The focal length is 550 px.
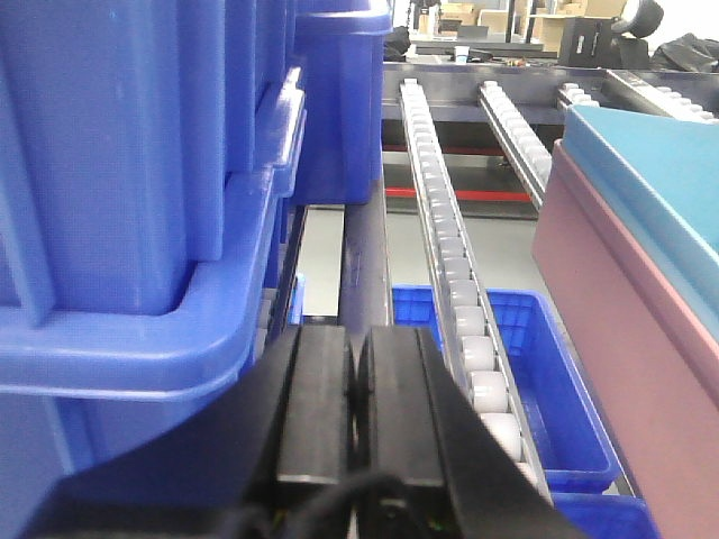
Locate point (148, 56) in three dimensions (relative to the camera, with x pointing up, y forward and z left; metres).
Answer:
(0.050, 0.148, 0.052)

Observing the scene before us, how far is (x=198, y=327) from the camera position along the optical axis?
164mm

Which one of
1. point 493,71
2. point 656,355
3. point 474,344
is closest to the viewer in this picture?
point 656,355

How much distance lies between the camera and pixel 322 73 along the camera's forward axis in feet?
1.481

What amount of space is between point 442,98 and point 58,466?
1007 mm

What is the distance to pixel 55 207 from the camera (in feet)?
0.524

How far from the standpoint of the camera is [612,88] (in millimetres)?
1022

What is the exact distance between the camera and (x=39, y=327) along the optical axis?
0.160 meters

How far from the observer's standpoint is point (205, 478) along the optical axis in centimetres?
6.3

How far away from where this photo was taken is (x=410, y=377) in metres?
0.096

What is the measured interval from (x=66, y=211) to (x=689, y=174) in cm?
42.3

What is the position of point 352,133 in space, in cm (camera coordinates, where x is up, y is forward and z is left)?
(9.8, 48.8, -0.5)

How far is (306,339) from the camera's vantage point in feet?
0.357

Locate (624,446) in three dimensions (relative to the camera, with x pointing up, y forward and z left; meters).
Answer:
(-0.111, 0.307, -0.153)

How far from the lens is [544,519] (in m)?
0.061

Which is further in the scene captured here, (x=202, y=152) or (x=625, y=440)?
(x=625, y=440)

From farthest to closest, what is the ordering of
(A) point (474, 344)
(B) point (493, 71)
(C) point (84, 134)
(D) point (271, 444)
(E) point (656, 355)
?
(B) point (493, 71) → (A) point (474, 344) → (E) point (656, 355) → (C) point (84, 134) → (D) point (271, 444)

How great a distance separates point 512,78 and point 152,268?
95.9 centimetres

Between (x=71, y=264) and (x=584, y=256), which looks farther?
(x=584, y=256)

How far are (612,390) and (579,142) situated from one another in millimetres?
158

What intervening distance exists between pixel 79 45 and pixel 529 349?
122.6 centimetres

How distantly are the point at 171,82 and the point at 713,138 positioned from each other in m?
0.395
